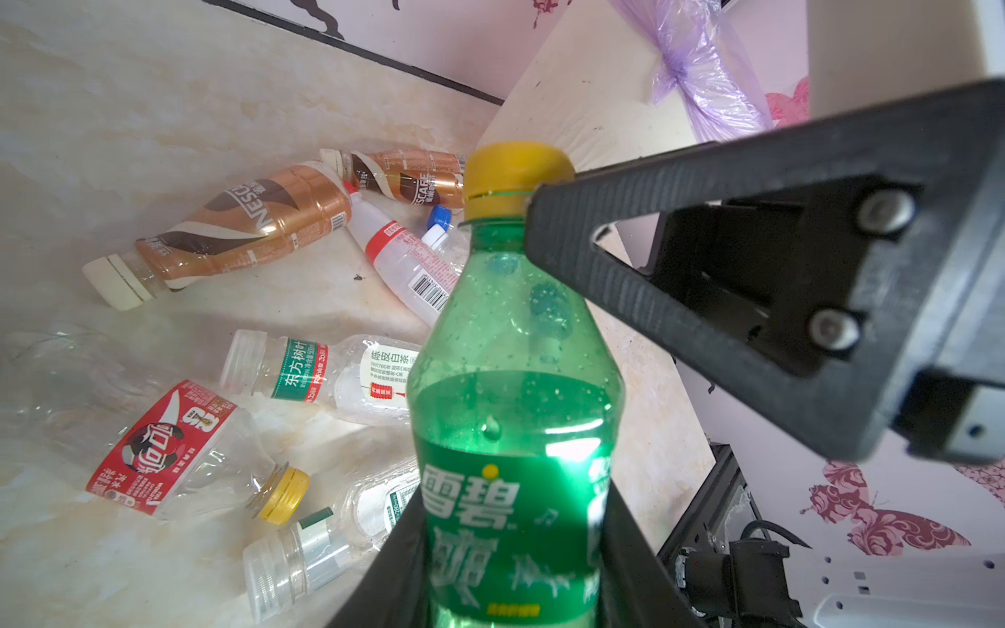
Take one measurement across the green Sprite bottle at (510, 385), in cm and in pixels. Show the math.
Actual size ≈ 4.7 cm
Edge pixels: (407, 385), (623, 385)
Apparent size = 623 - 407 = 216 px
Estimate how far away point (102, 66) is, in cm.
27.5
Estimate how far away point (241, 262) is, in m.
0.259
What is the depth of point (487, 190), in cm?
8.2
